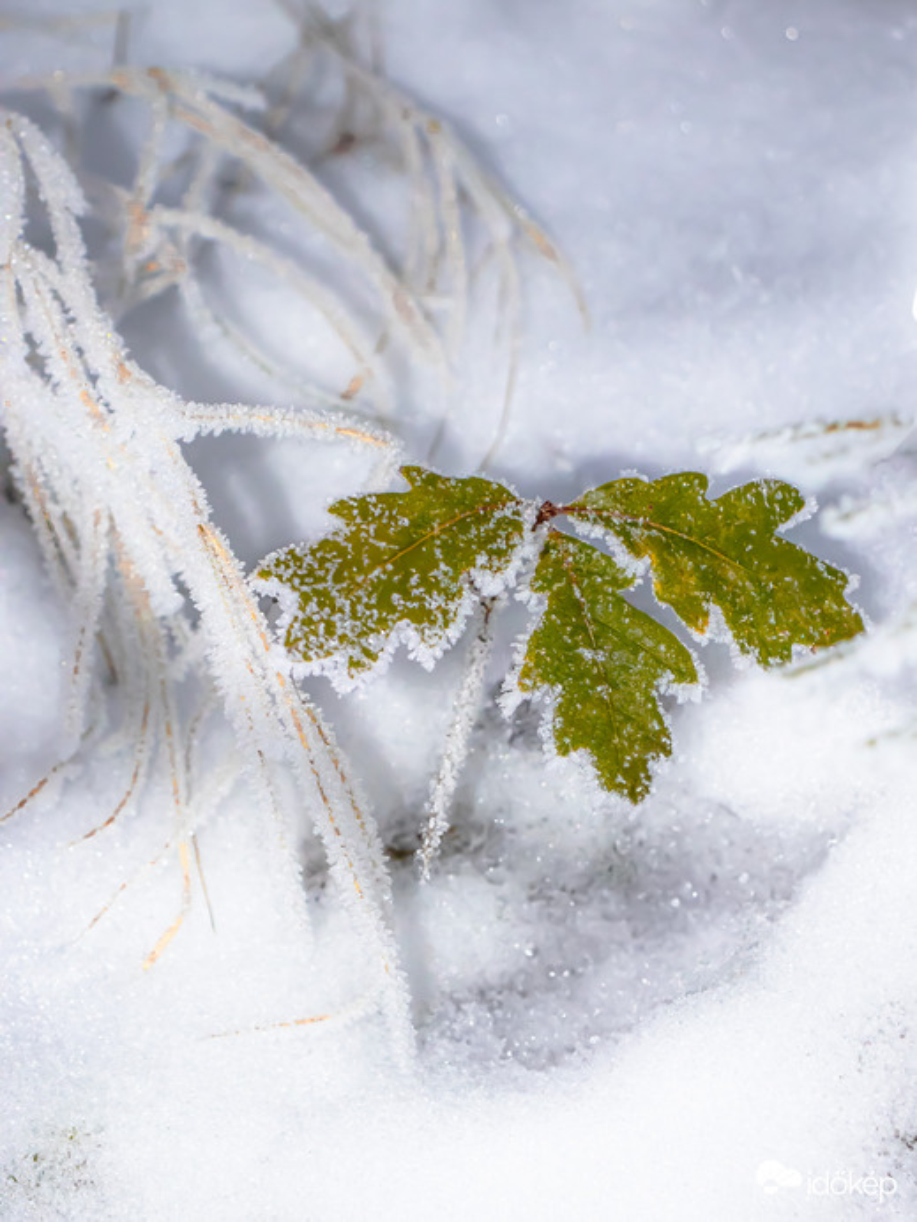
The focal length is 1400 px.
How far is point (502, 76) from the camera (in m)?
0.22
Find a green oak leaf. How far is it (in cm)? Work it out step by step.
Location: (727, 560)
Edges: (592, 490), (854, 634)
Size in the image = sqrt((854 - 592)^2 + (634 - 490)^2) = 299 px
Actual size: about 4.1 cm
Distance = focal length * actual size / size in the image = 1400 * 4.1 / 299 = 19.2 cm
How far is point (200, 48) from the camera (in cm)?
21.9
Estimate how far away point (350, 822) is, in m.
0.20
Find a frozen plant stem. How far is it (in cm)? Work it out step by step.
Location: (458, 737)
Edges: (423, 878), (493, 599)
Size in the image = sqrt((493 - 423)^2 + (878 - 599)^2) = 288 px
Actual size: about 4.1 cm
Distance = focal length * actual size / size in the image = 1400 * 4.1 / 288 = 19.9 cm
